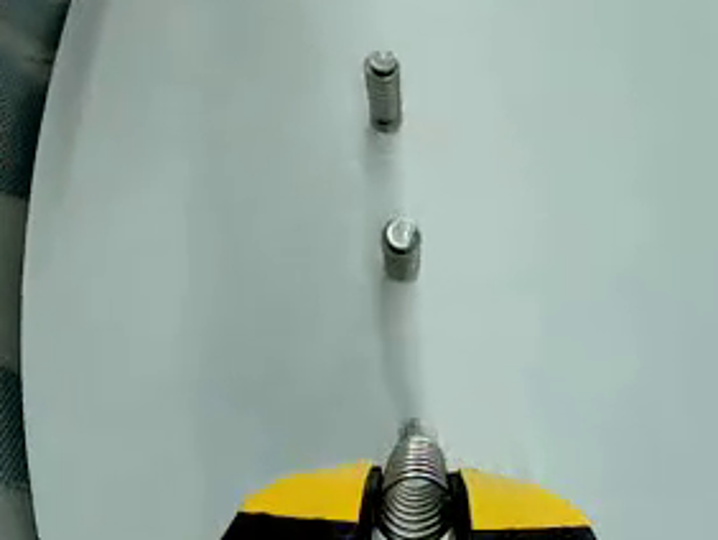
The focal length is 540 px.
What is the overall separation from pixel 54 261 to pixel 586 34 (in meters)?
0.330

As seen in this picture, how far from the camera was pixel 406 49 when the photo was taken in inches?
10.93

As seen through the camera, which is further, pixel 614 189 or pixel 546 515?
pixel 614 189

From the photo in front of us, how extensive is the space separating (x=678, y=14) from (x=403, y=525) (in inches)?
13.17

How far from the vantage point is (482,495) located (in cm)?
9.6

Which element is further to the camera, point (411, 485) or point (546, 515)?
point (411, 485)

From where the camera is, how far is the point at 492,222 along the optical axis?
25.5cm

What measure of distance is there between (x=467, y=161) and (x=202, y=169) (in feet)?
0.449

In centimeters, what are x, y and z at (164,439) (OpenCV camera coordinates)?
(-9.6, 8.4, 24.6)

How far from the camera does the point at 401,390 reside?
243 mm

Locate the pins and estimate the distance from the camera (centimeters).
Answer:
(398,243), 19.9 centimeters

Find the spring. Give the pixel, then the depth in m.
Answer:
(413, 485), 0.109 m

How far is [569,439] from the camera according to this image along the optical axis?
0.232 m

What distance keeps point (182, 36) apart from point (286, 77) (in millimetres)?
76

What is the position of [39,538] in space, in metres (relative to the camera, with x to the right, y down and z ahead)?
(-0.180, 0.154, 0.238)

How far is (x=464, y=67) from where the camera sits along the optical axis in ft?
0.896

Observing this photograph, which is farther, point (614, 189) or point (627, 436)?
point (614, 189)

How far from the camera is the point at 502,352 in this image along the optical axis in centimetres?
24.3

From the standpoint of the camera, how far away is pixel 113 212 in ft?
0.888
